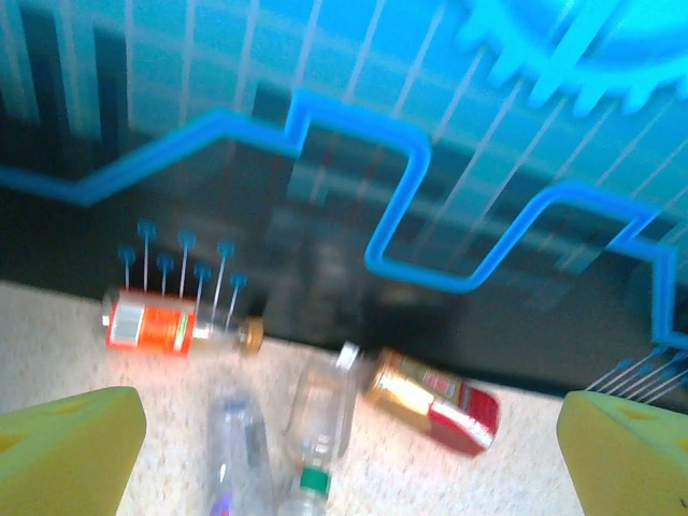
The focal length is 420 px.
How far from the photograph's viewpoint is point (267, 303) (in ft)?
1.502

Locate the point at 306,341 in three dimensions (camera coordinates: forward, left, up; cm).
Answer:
(50.5, 4.5, -10.1)

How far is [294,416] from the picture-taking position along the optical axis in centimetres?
40.3

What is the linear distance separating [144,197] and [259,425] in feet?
0.808

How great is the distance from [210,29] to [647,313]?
1.703ft

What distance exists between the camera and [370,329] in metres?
0.488

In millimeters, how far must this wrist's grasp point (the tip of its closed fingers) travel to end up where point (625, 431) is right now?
52

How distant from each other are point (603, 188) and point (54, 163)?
459mm

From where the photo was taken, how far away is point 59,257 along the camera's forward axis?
410 millimetres

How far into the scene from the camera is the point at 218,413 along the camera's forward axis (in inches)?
16.40

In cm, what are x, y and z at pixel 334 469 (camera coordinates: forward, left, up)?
(41.6, 0.9, -21.1)

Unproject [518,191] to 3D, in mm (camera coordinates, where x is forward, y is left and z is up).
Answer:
(357, -150, 56)

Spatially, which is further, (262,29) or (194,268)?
(194,268)

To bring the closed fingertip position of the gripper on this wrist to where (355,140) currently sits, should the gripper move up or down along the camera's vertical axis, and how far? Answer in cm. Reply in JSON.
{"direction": "up", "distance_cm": 12.5}

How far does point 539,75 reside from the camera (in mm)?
289

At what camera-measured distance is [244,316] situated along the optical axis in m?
0.467

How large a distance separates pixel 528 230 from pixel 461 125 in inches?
5.18

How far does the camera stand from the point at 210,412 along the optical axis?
414mm

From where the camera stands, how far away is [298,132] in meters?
0.320

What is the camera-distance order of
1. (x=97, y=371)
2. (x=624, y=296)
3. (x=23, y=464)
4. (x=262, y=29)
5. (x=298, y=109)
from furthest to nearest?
1. (x=624, y=296)
2. (x=97, y=371)
3. (x=298, y=109)
4. (x=262, y=29)
5. (x=23, y=464)

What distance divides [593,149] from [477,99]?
0.109 meters

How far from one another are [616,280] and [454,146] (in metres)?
0.248

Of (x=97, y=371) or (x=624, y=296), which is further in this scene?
(x=624, y=296)

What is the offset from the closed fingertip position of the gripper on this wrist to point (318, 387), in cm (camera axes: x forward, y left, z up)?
(34.6, 2.8, -10.2)

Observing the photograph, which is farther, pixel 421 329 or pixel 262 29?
pixel 421 329

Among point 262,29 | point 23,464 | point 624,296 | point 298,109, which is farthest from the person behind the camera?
point 624,296

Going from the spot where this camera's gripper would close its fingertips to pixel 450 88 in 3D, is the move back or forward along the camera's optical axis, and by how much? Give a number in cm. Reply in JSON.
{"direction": "forward", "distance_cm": 20.3}
